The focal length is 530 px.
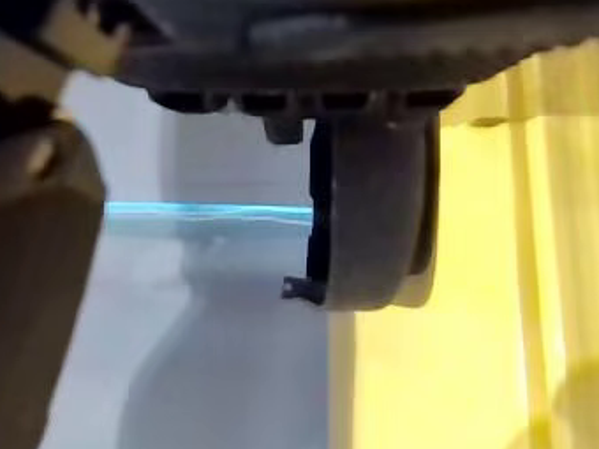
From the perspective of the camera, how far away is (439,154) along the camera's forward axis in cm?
14.5

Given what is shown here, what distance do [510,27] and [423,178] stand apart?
86 millimetres

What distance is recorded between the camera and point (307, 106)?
0.087 meters

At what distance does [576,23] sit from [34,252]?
65 mm

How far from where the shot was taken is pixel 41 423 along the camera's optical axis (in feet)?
0.254

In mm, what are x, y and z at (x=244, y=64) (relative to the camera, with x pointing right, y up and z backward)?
(-7, 19, -63)

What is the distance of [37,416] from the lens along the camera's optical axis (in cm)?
7.5

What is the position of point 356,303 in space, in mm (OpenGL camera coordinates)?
(18, -25, -172)

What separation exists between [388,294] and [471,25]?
4.70 inches

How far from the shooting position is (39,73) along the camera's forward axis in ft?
0.190

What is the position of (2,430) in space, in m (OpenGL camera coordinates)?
(-0.039, -0.027, -0.068)

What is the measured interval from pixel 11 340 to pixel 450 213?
11.5 cm

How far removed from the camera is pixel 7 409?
2.65 inches

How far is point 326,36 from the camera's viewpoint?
57 mm

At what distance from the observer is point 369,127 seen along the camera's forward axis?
132 millimetres

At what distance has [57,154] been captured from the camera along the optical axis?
0.196 feet
